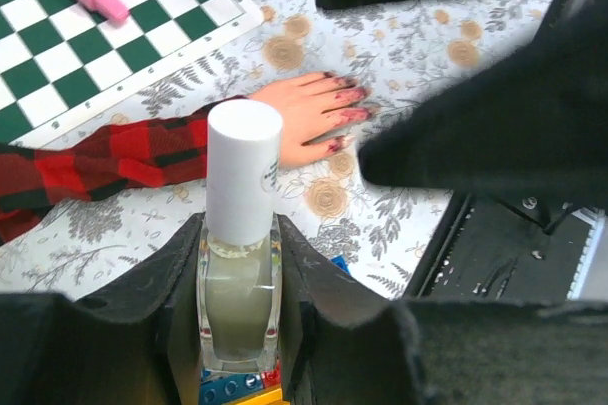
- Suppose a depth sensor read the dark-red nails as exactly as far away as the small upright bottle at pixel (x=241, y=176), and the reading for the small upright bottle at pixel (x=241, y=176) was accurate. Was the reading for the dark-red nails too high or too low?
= too low
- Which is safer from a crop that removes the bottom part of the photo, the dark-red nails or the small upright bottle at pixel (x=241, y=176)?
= the dark-red nails
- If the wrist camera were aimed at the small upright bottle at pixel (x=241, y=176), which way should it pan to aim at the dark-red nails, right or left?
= right
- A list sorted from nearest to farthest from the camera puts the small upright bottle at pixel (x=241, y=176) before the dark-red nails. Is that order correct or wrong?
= correct
